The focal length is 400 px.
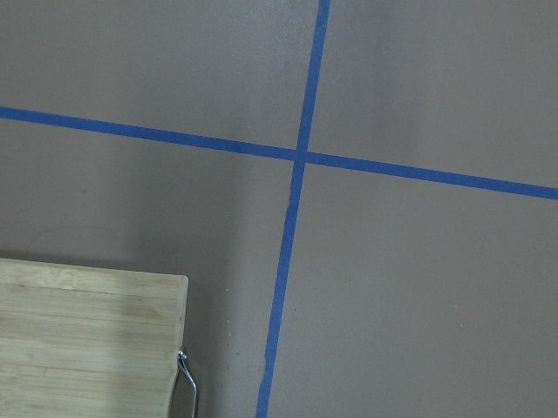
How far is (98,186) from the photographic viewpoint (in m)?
0.362

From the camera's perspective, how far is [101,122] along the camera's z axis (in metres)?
0.362

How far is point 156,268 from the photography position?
36.1 cm

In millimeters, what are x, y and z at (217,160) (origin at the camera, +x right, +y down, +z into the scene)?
(-56, -42, 362)

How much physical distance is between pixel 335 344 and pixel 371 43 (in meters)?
0.274

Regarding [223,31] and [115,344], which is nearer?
[115,344]

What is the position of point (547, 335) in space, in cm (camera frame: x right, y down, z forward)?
(24.3, 11.6, 36.3)

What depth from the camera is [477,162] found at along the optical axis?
1.192 feet

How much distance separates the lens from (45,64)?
0.363 meters

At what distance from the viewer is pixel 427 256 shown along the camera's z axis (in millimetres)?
363

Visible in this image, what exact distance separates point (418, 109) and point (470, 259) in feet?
0.471

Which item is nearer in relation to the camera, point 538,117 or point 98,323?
point 98,323

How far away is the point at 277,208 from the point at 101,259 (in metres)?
0.165

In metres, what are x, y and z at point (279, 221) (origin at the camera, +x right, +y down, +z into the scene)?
(0.000, 0.013, 0.362)

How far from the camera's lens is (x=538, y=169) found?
0.364 meters

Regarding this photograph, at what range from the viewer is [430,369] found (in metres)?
0.362

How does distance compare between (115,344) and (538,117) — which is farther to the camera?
(538,117)

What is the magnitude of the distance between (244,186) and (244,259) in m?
0.065

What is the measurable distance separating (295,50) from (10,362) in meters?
0.368

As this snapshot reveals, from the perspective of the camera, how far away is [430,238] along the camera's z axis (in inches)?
14.28

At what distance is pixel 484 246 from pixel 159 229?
0.293 m
